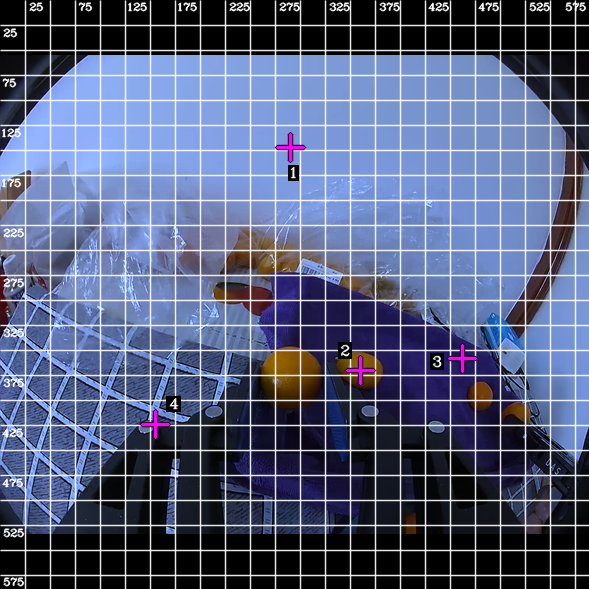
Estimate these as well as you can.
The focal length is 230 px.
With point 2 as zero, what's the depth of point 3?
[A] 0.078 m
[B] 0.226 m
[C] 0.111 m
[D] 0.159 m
A
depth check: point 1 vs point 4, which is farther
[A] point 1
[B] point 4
A
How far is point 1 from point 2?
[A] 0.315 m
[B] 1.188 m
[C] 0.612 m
A
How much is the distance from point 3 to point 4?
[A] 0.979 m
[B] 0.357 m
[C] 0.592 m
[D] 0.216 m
B
